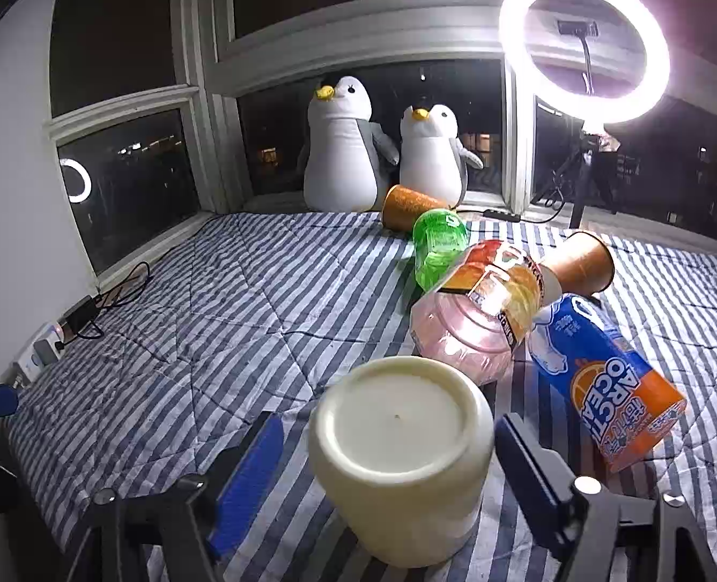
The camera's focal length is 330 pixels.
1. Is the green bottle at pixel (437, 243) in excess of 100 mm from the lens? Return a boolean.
True
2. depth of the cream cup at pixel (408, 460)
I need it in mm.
92
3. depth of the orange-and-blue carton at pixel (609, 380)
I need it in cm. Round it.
15
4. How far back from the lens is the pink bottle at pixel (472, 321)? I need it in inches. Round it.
8
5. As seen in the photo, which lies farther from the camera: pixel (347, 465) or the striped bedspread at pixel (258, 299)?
striped bedspread at pixel (258, 299)
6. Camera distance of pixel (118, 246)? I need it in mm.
616
